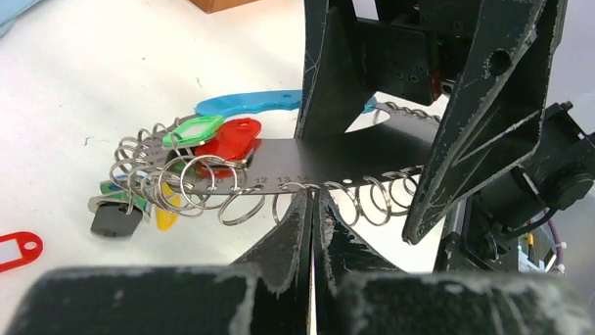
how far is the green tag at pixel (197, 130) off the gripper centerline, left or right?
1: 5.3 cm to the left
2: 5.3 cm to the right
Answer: 1
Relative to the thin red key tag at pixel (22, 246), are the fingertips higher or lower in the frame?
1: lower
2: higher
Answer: 2
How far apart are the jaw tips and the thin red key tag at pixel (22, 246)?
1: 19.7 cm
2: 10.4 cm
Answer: 1
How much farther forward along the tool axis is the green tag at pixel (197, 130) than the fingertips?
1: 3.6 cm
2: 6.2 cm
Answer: 1
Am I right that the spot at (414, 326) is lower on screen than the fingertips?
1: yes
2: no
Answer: 1
